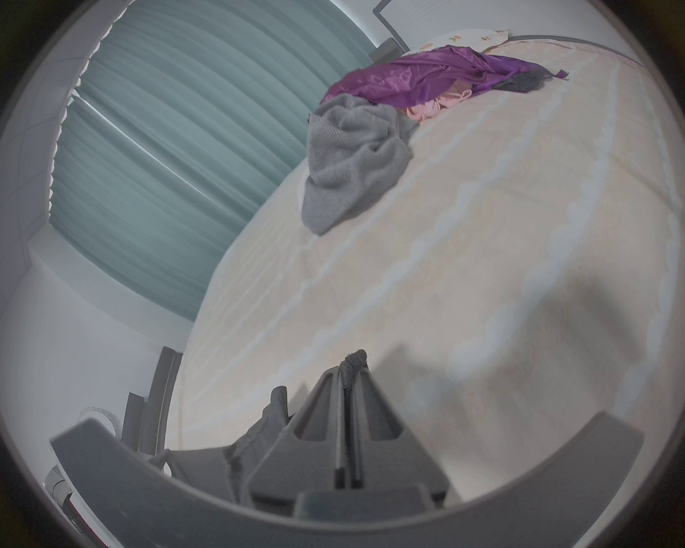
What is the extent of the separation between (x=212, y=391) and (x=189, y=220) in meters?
1.608

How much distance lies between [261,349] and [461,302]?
0.227 m

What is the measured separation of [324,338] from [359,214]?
14.4 centimetres

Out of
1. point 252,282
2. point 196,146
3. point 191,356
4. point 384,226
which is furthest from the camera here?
point 196,146

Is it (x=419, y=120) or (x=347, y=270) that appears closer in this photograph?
(x=347, y=270)

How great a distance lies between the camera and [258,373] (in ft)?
0.649

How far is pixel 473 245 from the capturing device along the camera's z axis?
0.347ft

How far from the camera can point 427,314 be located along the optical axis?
108 mm

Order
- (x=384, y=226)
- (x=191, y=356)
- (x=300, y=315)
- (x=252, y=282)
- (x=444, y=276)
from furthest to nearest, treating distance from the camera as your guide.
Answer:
(x=191, y=356) → (x=252, y=282) → (x=300, y=315) → (x=384, y=226) → (x=444, y=276)

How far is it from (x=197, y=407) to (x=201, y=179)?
1515 mm

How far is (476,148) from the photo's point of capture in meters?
0.139

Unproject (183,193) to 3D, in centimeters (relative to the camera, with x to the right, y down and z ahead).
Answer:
(-127.2, -64.6, 111.3)

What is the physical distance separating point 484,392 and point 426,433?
37 millimetres

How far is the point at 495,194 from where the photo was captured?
10.7 cm

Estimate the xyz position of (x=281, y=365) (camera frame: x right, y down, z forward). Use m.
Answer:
(-0.064, 0.096, 0.177)

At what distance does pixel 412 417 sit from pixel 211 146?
65.95 inches

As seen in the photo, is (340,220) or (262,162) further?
(262,162)

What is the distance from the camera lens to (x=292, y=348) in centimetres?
17.9

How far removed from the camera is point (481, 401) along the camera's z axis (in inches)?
2.58

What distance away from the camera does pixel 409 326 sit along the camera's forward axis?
0.112m

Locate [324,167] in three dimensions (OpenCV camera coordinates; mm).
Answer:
(-23, -136, 216)

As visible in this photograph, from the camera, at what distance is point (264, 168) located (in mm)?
1215
